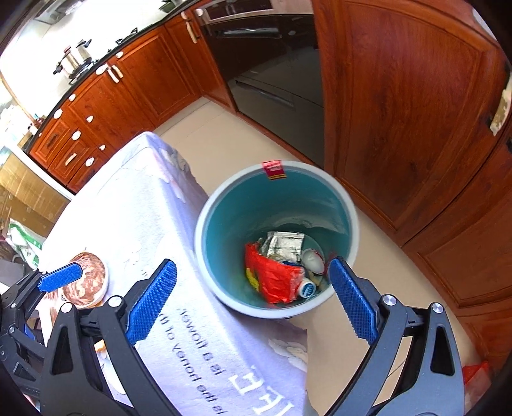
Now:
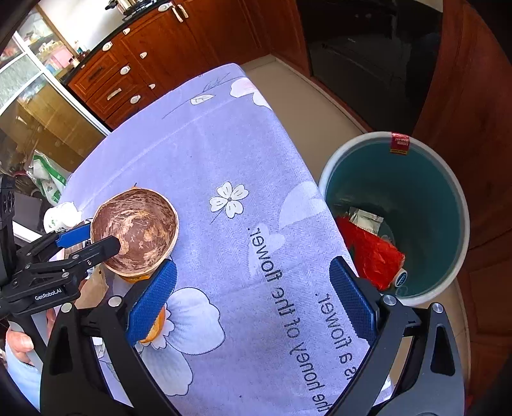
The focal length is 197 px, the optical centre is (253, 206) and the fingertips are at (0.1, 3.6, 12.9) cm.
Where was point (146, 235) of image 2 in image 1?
[94, 282]
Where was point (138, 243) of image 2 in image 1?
[90, 288]
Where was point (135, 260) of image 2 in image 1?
[88, 299]
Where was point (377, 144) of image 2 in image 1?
[254, 177]
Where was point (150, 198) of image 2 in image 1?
[92, 257]
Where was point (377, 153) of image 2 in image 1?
[259, 184]
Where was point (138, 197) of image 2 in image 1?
[85, 258]
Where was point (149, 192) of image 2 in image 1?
[90, 254]
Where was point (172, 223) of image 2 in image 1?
[105, 273]
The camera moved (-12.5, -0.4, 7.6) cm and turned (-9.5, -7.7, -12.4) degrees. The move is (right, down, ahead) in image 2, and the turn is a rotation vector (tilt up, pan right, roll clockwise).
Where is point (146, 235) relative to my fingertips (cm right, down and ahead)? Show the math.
In image 1: (94, 282)
Lens distortion: too large to triangulate
Estimated depth ≈ 20.1 cm
Right of the camera ≈ -12.3 cm
Down from the camera ≈ 3.3 cm
Offset = (right, down, depth) − fingertips = (-12.3, 3.3, 20.1) − (0.1, 3.6, 12.9) = (-12.4, -0.3, 7.2) cm
Between the fingers? no
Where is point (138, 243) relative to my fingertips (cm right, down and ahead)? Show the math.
In image 1: (90, 288)
Lens distortion: too large to triangulate
Estimated depth ≈ 19.4 cm
Right of the camera ≈ -13.0 cm
Down from the camera ≈ 4.2 cm
Offset = (right, down, depth) − fingertips = (-13.0, 4.2, 19.4) − (0.1, 3.6, 12.9) = (-13.1, 0.6, 6.5) cm
Between the fingers? no
